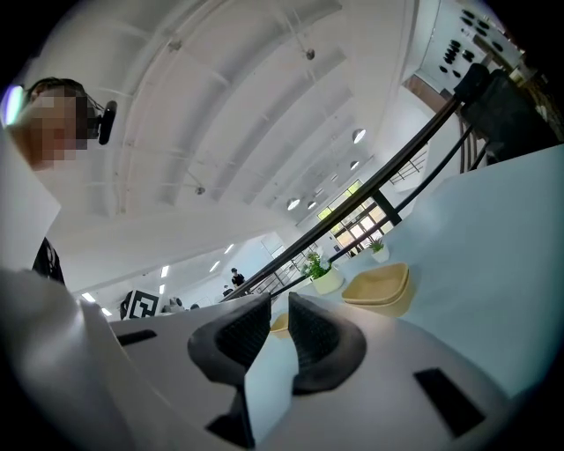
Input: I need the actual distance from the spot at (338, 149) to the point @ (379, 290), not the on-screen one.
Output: 6.12 m
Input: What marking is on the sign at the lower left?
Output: It has a blocky black-and-white pattern.
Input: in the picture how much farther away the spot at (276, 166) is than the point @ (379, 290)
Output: 3.92 m
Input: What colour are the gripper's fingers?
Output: Black or dark grey.
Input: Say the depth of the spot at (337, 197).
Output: 6.44 m
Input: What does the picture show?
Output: A fisheye view past dark gripper fingers of a pale table with a tan container and potted plants, in a large white room with a person wearing a headset at the left.
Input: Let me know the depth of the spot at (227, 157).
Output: 2.93 m
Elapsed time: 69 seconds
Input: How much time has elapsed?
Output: 69 seconds
